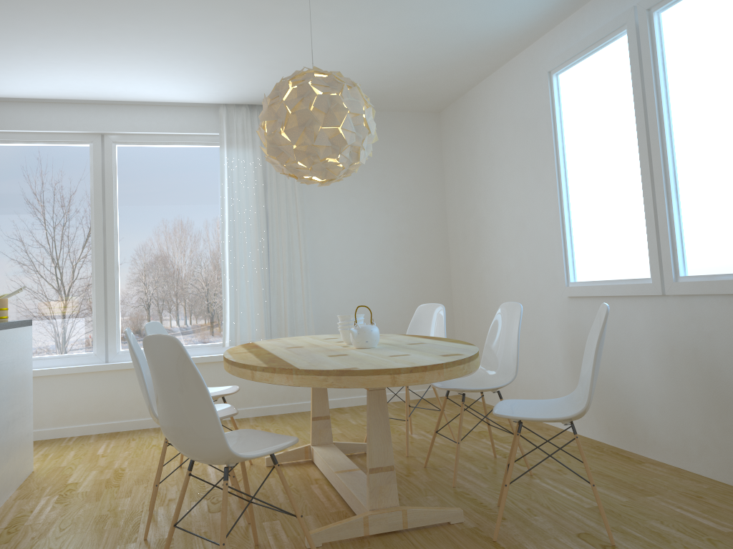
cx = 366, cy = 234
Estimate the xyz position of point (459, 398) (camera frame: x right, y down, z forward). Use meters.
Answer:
(0.84, 1.48, 5.72)

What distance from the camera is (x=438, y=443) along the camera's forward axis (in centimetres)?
410

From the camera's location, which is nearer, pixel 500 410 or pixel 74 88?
pixel 500 410

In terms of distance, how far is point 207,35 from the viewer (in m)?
4.07

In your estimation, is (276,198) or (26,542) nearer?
(26,542)

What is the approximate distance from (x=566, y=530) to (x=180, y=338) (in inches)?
146

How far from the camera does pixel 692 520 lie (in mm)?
2587

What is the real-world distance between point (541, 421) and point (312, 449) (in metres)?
1.74

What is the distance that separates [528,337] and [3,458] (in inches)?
135

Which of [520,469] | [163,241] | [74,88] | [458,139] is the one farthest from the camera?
[458,139]

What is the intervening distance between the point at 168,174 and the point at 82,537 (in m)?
3.33

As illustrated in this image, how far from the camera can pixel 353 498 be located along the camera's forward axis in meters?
2.88

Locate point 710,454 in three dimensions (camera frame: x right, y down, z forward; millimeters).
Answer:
(1679, 1074, 3093)

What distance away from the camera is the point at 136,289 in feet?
17.5

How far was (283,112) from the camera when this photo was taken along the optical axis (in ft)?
10.4

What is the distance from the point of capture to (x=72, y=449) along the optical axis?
454 centimetres

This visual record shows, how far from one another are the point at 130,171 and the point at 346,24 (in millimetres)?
2470

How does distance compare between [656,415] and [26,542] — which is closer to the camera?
[26,542]

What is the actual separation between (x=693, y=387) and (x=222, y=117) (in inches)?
164

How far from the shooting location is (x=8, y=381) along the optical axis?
3.49m

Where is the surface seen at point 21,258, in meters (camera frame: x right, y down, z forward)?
(-2.79, 0.19, 5.11)

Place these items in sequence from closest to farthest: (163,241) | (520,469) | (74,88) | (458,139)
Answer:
(520,469) < (74,88) < (163,241) < (458,139)

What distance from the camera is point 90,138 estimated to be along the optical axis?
532cm
